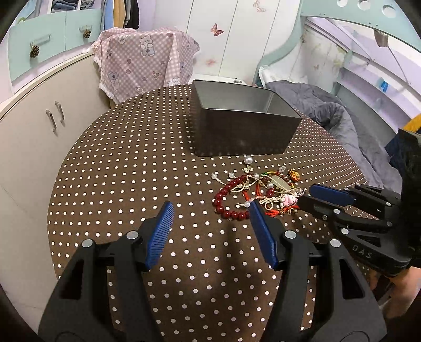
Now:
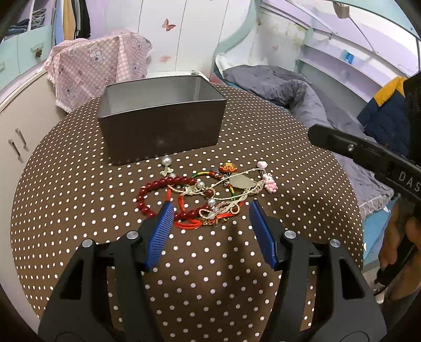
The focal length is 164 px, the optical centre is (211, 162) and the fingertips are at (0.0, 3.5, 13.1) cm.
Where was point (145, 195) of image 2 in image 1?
[234, 187]
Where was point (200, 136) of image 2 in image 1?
[273, 145]
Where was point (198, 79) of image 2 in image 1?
[271, 93]
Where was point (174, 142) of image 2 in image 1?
[252, 145]
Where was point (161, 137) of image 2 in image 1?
[243, 139]
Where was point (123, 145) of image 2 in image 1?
[212, 139]
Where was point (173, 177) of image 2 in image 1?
[256, 175]
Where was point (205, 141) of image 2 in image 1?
[276, 149]
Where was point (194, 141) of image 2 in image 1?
[268, 148]
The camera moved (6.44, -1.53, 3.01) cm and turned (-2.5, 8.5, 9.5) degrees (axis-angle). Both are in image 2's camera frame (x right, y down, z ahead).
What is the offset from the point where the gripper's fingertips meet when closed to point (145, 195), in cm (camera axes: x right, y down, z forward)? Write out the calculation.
Same point in image 1: (234, 187)
Lens distortion: too large to triangulate
Depth by eye: about 15.0 cm
Right of the camera: about -6.5 cm
Down from the camera: about 3.2 cm
Offset = (right, down, depth) - fingertips = (-6.5, 3.2, 15.0) - (0.0, 3.5, 13.1) = (-6.5, -0.3, 1.9) cm
Between the fingers? no
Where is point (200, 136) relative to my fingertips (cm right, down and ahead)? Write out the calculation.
Same point in image 1: (273, 145)
Lens distortion: too large to triangulate
Depth by eye: about 19.6 cm
Right of the camera = (x - centre x) * depth / focal length = (200 - 211) * 19.6 / 164 = -1.3 cm
Down from the camera = (y - centre y) * depth / focal length = (136 - 162) * 19.6 / 164 = -3.1 cm
Offset = (right, down, depth) - fingertips = (-1.3, -3.1, 19.6) - (0.0, 3.5, 13.1) = (-1.3, -6.6, 6.5) cm
Between the fingers? no
